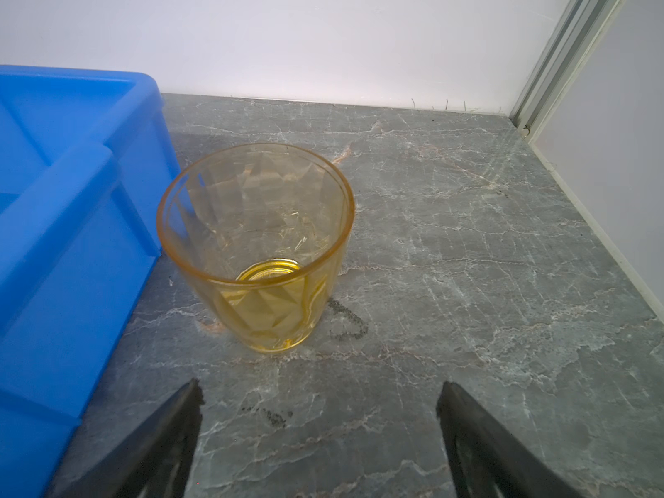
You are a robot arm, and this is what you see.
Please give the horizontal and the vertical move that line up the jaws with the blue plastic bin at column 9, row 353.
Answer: 11.0 centimetres to the left, 0.8 centimetres up
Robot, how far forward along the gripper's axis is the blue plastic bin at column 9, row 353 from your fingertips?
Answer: 1.2 centimetres
